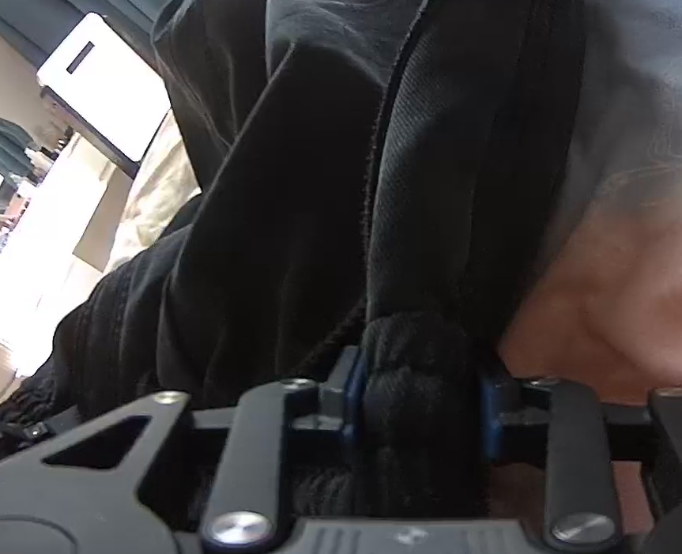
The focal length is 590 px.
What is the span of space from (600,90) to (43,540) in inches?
9.00

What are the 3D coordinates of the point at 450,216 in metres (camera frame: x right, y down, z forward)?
(0.024, -0.013, 0.127)

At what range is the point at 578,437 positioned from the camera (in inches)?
3.07

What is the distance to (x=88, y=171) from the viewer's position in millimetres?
1601

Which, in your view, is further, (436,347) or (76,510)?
(436,347)

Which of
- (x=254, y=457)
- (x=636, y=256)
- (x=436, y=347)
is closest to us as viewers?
(x=254, y=457)

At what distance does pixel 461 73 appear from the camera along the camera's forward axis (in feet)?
0.44

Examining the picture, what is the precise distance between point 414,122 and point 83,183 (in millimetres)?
1645

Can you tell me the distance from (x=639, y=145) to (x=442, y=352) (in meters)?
0.12

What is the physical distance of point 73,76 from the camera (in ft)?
4.46

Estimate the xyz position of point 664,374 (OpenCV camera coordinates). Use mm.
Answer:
(84, 28, 138)

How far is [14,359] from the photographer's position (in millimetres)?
1250

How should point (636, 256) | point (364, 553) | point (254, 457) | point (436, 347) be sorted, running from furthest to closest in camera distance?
point (636, 256) > point (436, 347) > point (254, 457) > point (364, 553)

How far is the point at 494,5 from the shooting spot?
0.456 ft

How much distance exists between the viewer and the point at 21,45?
75.98 inches

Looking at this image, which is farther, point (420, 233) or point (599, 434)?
point (420, 233)

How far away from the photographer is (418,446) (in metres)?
0.11

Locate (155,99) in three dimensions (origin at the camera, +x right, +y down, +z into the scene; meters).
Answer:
(-0.546, -0.498, 1.595)

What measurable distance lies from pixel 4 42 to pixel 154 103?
37.84 inches

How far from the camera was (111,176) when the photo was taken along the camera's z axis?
5.471 ft

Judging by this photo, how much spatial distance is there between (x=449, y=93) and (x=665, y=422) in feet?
0.29

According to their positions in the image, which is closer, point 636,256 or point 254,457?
point 254,457

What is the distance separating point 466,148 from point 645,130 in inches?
3.72
